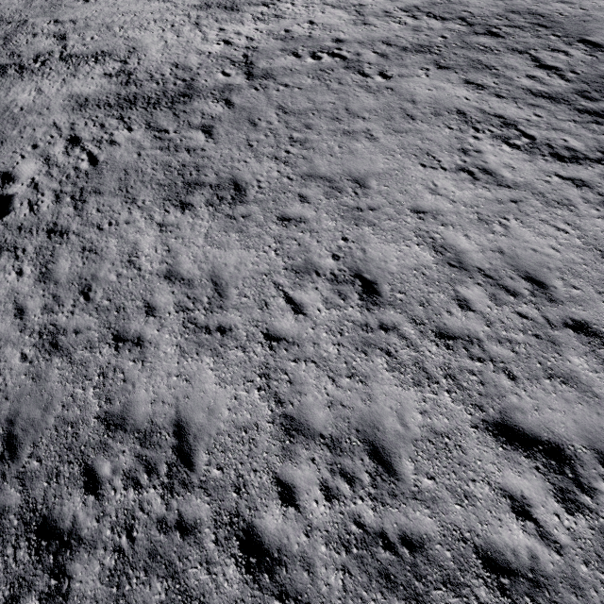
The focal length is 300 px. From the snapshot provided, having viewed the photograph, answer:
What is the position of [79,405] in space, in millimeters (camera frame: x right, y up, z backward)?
(-5298, -2463, -7199)

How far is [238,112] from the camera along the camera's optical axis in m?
13.2

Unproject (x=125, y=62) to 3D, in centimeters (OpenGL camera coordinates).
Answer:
(-1004, 1365, -1723)

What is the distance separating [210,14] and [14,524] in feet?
87.8

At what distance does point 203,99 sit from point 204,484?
15613mm

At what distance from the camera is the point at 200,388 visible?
7.08 meters

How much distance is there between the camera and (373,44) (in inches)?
589

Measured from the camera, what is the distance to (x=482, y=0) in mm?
16094

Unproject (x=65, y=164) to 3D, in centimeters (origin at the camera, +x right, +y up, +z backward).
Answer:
(-988, 574, -1262)

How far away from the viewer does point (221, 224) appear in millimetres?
9836

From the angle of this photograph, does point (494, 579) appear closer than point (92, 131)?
Yes

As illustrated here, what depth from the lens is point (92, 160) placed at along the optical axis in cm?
1255

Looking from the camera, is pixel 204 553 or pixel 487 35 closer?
pixel 204 553

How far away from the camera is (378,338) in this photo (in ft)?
23.7

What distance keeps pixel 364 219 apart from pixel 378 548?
7.91 metres

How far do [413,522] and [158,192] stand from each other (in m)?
12.1

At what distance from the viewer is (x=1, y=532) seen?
235 inches

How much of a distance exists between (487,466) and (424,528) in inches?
64.5

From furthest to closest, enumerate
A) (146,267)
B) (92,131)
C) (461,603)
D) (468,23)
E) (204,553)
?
(468,23)
(92,131)
(146,267)
(204,553)
(461,603)

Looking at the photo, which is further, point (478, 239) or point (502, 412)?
point (478, 239)

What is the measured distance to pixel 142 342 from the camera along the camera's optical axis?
26.0ft

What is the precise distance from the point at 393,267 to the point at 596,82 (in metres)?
11.8

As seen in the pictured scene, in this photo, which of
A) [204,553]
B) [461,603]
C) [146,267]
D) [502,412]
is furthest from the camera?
[146,267]
